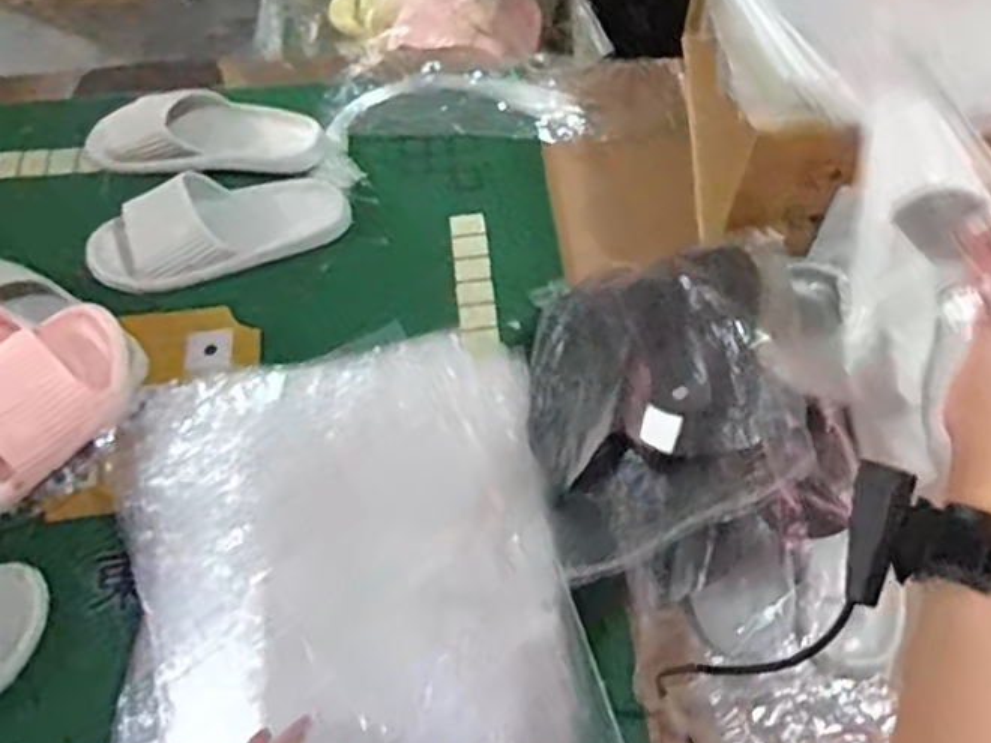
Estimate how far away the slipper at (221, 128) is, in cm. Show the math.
Edges: (86, 137), (326, 140)
Physical size across the view ~ 27.7 cm
Size in pixels = sqrt((326 - 86)**2 + (140 - 137)**2) = 240 px
Focal length ~ 900 px
Distance from the camera = focal length * physical size / size in pixels = 900 * 27.7 / 240 = 103.9 cm
